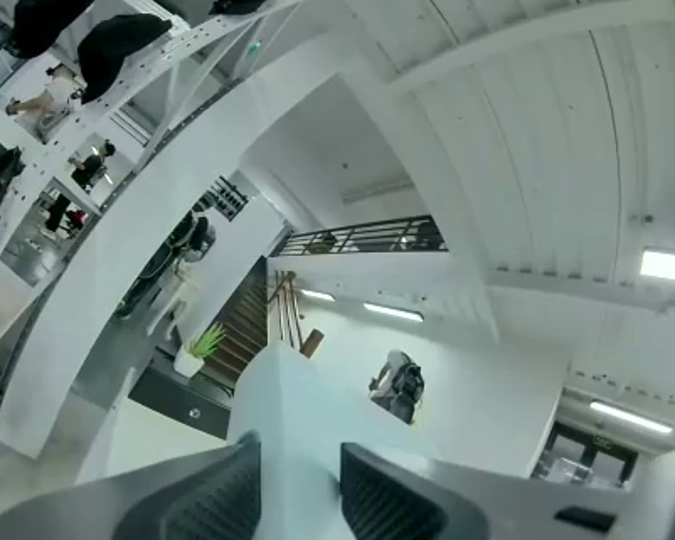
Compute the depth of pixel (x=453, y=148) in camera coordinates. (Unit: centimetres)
195.6
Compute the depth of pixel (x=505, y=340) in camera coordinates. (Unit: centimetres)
321.6
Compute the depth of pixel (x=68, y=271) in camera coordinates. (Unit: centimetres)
61.1
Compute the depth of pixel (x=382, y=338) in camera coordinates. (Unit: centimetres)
434.3
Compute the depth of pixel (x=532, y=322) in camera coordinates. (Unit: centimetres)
285.4
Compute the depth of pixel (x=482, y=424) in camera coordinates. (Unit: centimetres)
261.2
